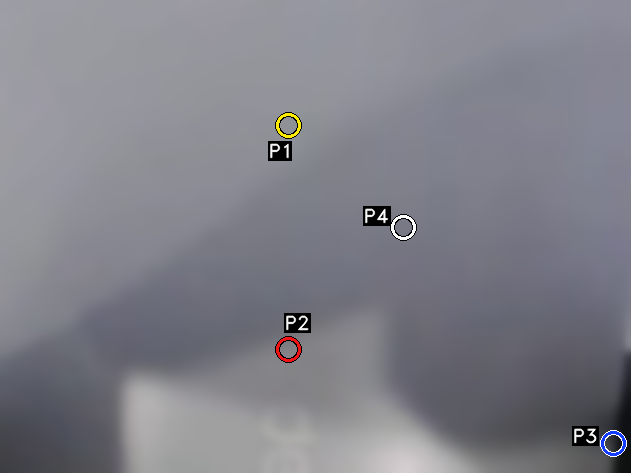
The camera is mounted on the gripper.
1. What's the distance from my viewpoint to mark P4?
approx. 10.6cm
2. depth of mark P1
approx. 10.3cm
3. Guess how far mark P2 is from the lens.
approx. 10.9cm
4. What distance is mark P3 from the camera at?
approx. 10.3cm
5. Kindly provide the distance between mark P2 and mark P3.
approx. 3.0cm
